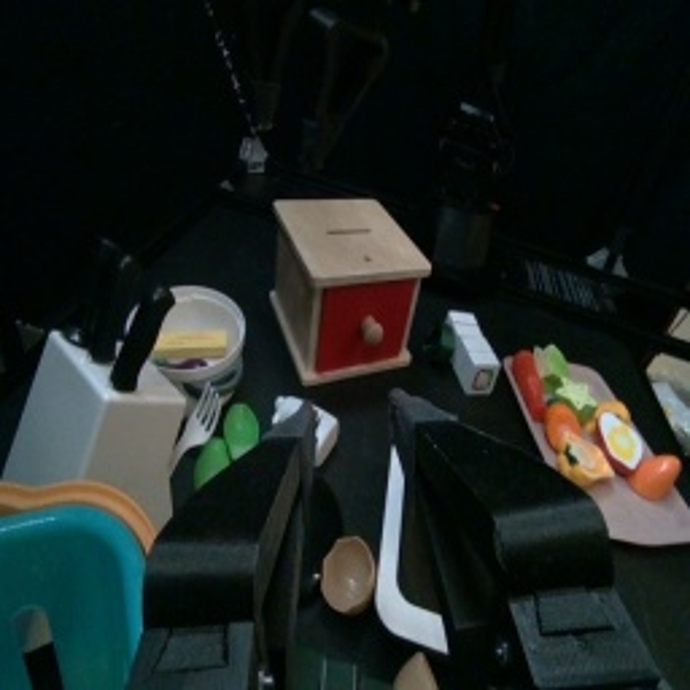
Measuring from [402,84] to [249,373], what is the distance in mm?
553

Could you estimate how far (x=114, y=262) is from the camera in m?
0.28

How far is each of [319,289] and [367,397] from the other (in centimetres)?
11.3

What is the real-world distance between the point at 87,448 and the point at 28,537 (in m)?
0.06

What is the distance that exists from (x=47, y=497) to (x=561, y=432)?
480 millimetres

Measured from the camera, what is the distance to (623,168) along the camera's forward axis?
2.603ft

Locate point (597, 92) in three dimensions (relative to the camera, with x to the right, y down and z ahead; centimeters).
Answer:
(45.3, -34.7, 75.7)

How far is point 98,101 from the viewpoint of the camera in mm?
491

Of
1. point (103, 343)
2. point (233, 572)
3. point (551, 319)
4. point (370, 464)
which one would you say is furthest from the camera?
point (551, 319)

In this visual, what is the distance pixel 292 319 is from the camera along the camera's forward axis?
0.53 meters

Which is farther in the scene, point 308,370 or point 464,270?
point 464,270

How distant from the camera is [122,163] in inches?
21.56

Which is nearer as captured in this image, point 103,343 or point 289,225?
point 103,343

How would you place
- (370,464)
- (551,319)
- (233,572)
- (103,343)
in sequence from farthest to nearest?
(551,319), (370,464), (103,343), (233,572)

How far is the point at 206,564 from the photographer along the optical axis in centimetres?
7.0

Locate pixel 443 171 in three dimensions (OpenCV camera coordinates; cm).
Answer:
(16.1, -22.1, 69.9)

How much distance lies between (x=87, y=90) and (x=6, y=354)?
23.5 centimetres

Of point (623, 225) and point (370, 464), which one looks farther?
point (623, 225)

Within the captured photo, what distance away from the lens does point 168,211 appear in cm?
66.2

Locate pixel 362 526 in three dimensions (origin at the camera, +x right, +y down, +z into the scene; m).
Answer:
(0.015, 0.122, 0.386)

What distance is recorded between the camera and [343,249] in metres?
0.48

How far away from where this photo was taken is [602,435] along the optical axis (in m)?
0.49
